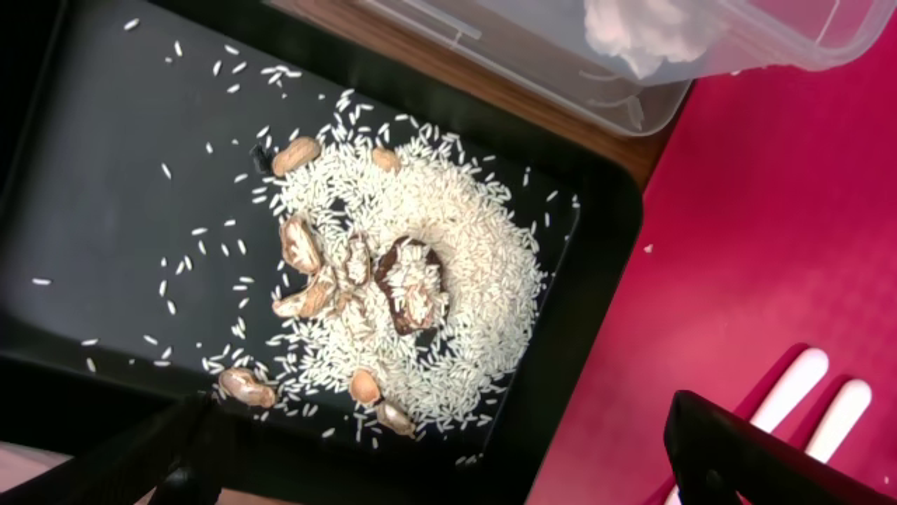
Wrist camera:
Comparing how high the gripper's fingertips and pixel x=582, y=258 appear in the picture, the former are lower.
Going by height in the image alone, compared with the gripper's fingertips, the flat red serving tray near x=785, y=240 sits higher.
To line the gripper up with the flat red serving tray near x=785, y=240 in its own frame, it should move 20.0 cm to the right and 3.8 cm down.
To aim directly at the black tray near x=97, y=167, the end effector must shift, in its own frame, up.
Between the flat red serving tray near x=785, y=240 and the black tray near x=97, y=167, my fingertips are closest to the black tray.
